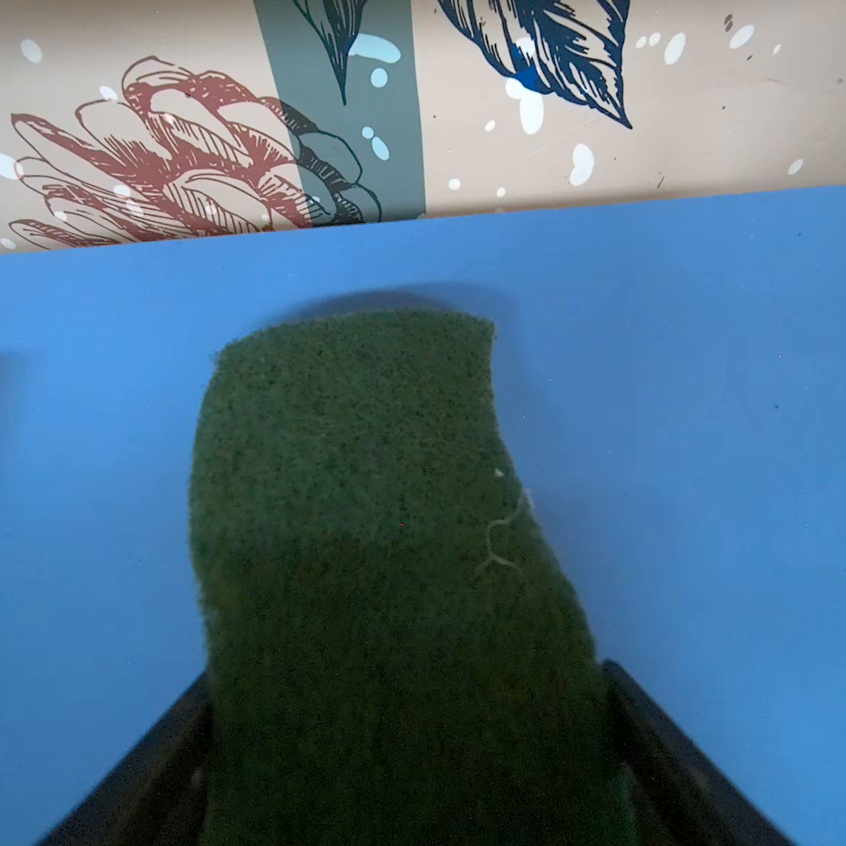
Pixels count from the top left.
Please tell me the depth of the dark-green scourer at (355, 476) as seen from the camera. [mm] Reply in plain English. From the look of it, the dark-green scourer at (355, 476) is 93 mm from the camera.
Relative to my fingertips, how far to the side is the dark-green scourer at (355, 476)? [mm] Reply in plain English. Relative to the jaws, the side-to-side position of the dark-green scourer at (355, 476) is 9 mm left.
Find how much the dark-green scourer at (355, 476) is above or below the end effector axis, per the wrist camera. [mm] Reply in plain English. Relative to where the jaws point in the wrist view, the dark-green scourer at (355, 476) is 36 mm up.
